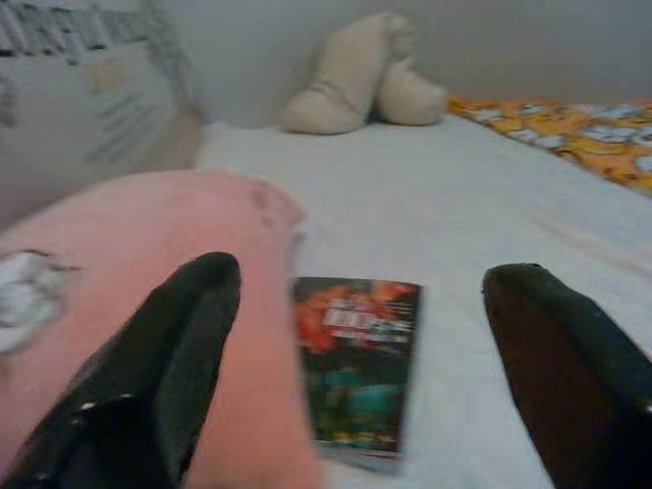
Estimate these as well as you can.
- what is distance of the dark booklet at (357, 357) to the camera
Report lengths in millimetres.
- 361 millimetres
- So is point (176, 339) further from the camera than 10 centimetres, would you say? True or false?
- false
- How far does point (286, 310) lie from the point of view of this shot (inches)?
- 13.0 inches
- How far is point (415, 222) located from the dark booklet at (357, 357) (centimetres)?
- 30.7 centimetres
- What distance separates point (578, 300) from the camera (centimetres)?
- 7.7 centimetres
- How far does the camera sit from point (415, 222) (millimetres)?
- 618 millimetres
